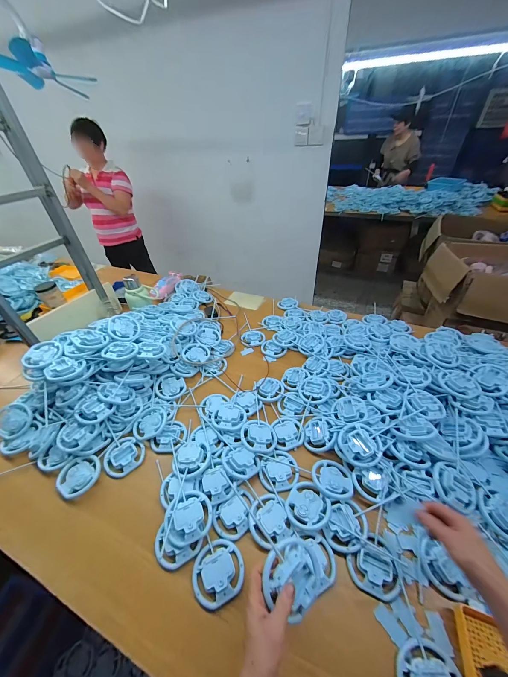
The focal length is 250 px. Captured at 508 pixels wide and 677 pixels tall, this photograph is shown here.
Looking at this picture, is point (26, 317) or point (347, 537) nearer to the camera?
point (347, 537)

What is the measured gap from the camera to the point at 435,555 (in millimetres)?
527

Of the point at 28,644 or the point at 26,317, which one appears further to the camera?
the point at 26,317

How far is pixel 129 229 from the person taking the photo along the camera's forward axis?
6.806ft

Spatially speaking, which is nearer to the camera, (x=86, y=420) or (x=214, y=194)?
(x=86, y=420)

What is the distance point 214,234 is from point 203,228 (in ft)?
0.407

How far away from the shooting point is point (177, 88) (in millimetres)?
1833

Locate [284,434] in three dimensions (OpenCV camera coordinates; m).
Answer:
(0.089, 0.283, 0.728)

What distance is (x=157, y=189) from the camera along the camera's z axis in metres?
2.360

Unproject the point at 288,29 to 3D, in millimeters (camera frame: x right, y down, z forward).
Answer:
(204, -1810, 1445)

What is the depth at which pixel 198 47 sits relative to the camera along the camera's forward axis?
1.652 metres

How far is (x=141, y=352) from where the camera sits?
2.652ft

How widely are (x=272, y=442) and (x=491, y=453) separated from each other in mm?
623

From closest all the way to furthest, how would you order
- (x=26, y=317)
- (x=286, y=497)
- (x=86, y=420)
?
(x=286, y=497) < (x=86, y=420) < (x=26, y=317)

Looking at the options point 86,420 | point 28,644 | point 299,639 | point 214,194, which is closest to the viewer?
point 299,639

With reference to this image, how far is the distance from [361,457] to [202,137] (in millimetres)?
2532

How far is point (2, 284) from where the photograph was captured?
140.0 cm

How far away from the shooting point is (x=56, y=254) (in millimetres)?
1895

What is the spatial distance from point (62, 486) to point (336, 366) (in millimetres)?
914

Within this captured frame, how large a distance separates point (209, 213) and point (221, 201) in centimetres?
18.1

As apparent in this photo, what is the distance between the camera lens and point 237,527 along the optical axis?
0.571 metres

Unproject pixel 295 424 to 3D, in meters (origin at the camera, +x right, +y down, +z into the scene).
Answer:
(0.129, 0.269, 0.766)

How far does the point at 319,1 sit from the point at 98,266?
2081 mm
